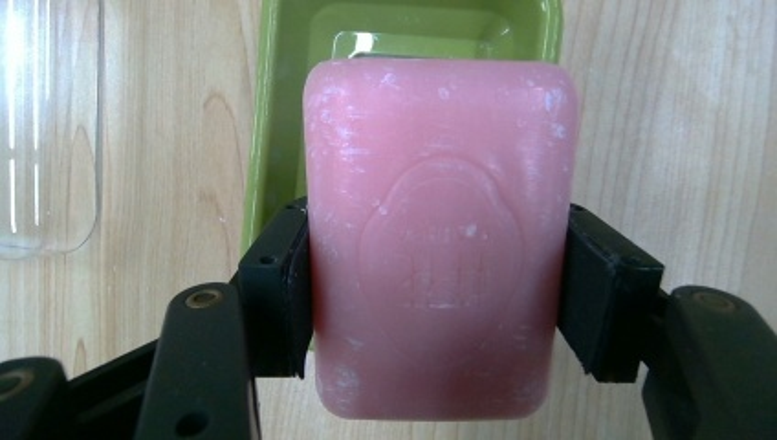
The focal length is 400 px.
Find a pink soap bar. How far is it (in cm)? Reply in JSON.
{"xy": [440, 136], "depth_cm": 7.3}
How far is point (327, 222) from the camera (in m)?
0.079
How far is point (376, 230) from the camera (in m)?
0.077
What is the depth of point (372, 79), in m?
0.072
